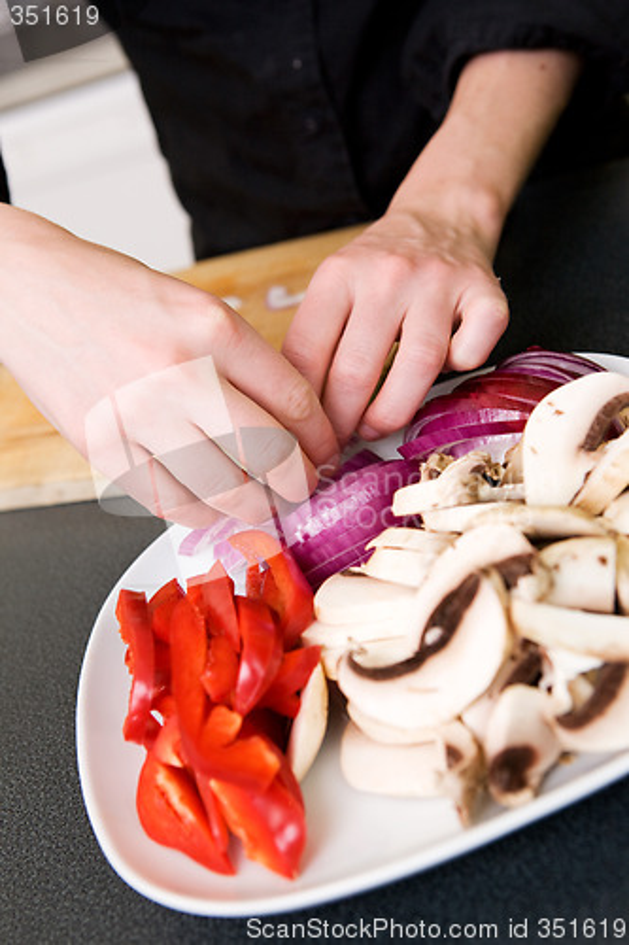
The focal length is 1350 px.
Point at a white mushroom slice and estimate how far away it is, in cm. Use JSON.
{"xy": [516, 518], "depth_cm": 44.6}
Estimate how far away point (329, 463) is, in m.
0.565
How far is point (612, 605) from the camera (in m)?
0.432
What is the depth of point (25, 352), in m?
0.522
